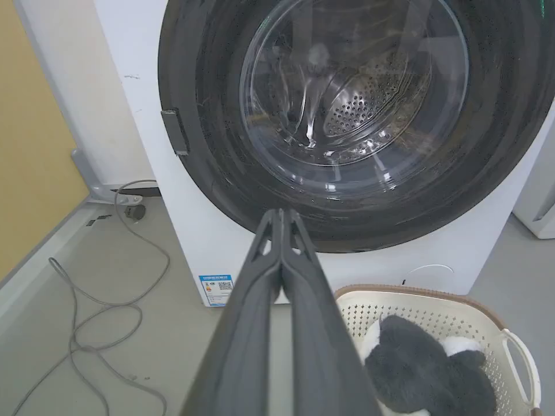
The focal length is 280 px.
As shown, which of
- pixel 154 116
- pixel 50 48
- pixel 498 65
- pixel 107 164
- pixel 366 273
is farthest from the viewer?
pixel 107 164

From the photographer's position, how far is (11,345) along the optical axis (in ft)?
2.214

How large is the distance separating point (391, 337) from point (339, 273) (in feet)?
0.503

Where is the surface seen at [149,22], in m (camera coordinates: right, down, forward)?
(-0.153, -0.221, 0.326)

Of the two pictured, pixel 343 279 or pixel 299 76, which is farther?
pixel 343 279

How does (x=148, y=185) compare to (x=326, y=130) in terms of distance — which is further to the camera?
(x=148, y=185)

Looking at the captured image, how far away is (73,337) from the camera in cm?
68.0

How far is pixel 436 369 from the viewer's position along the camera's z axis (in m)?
0.434

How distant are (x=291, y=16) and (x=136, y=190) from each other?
37.80 inches

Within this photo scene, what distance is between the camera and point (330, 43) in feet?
1.192

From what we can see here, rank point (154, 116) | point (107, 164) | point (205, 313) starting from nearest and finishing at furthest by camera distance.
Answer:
point (154, 116) < point (205, 313) < point (107, 164)

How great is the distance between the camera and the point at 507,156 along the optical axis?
0.370 metres

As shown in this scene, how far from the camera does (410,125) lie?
0.438 meters

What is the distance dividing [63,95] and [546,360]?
1459mm

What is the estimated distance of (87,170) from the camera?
3.338 feet

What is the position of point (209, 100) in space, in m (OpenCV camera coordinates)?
(-0.091, -0.142, 0.371)

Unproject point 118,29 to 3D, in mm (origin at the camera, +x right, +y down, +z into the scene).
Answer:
(-192, -216, 331)

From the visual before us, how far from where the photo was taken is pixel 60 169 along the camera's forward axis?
3.018 feet

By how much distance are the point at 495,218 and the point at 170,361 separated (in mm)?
708

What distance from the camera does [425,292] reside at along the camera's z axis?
1.667 ft

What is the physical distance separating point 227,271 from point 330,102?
1.259 ft

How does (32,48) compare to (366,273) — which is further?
(32,48)

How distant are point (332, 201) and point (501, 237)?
0.663 m
